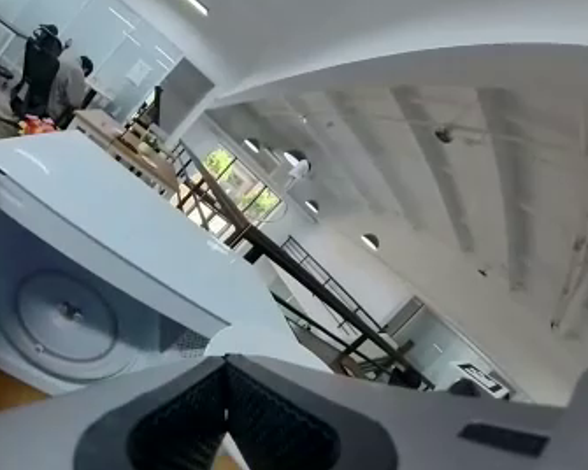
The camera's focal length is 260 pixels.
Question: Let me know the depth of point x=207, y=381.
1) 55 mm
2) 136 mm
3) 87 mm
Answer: 3) 87 mm

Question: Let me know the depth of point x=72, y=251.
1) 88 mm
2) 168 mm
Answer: 2) 168 mm

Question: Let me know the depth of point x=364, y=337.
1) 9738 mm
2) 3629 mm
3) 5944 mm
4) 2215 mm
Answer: 4) 2215 mm

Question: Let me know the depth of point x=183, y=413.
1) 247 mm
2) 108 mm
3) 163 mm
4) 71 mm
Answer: 4) 71 mm

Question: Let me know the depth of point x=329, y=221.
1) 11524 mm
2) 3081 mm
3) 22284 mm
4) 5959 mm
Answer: 4) 5959 mm

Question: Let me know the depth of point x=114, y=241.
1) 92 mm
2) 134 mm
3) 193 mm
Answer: 3) 193 mm

